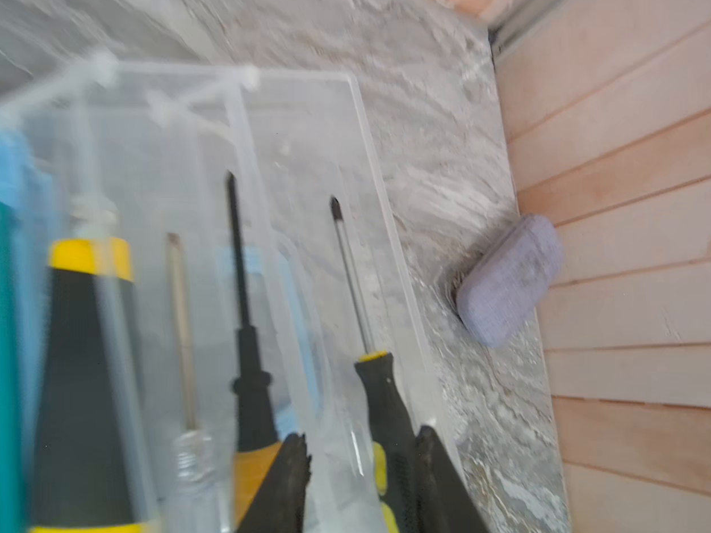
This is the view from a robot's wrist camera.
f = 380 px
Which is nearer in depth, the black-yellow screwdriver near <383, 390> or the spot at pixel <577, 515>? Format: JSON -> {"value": "black-yellow screwdriver near <383, 390>"}
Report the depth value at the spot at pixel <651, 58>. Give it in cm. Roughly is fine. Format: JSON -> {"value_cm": 37}
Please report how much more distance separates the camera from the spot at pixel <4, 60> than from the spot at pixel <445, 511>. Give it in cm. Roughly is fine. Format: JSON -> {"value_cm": 16}
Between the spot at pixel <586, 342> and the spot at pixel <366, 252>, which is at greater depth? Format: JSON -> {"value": "spot at pixel <586, 342>"}
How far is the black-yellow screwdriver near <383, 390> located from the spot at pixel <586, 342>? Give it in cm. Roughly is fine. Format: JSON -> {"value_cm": 36}
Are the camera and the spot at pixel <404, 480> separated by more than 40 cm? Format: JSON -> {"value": false}
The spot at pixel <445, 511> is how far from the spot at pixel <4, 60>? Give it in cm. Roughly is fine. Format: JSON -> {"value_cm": 33}
